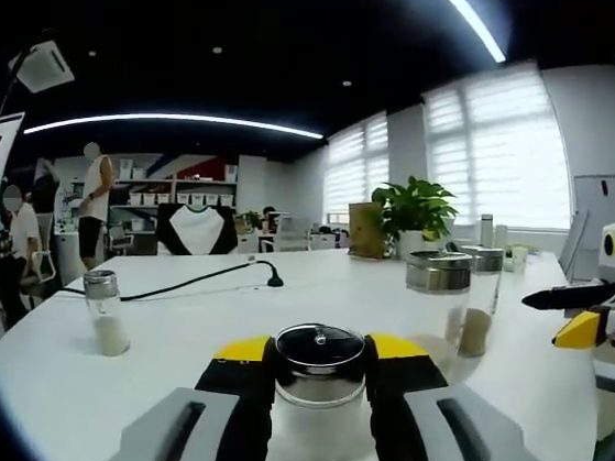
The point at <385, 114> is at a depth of 300.8 centimetres.
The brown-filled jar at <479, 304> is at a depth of 17.8 centimetres.
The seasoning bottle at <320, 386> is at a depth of 8.3 centimetres.
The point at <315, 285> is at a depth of 53.0 centimetres.
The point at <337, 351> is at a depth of 9.4 centimetres.
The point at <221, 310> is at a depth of 34.3 centimetres.
